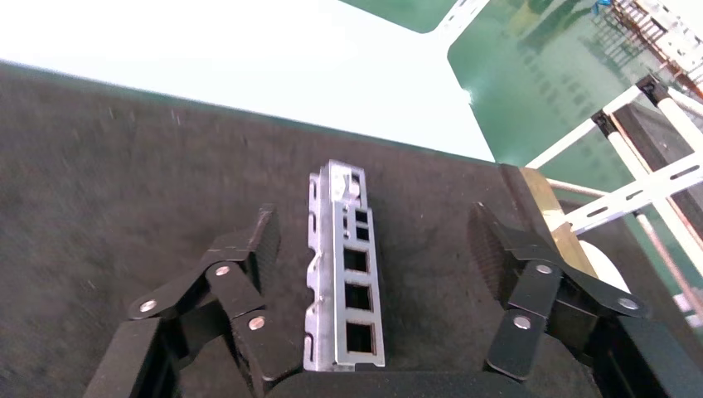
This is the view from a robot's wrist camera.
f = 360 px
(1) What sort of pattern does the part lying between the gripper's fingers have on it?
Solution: It has a row of rectangular cut-out openings along its length.
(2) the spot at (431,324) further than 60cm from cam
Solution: no
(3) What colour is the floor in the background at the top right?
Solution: The floor there is green.
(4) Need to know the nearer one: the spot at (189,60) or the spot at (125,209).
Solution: the spot at (125,209)
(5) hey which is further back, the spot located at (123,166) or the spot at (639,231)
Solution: the spot at (639,231)
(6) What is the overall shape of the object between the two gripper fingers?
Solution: Long, narrow and boxy
